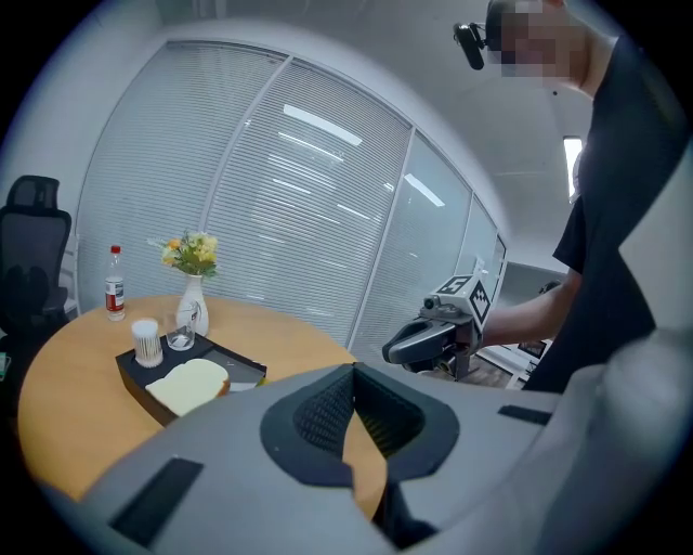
The scene depth at the surface at (x=489, y=270) is 90.1 inches.
The scene depth at the surface at (x=364, y=192) is 40.0 inches.
Looking through the camera, the surface at (x=436, y=366) is about 9.1 inches away.
From the viewpoint of this photo, the surface at (x=418, y=167) is 45.6 inches away.
The surface at (x=427, y=134) is at a depth of 43.5 inches.
The distance between the lens and the surface at (x=277, y=156) is 29.5 inches.
The camera is separated from the surface at (x=267, y=254) by 33.7 inches.
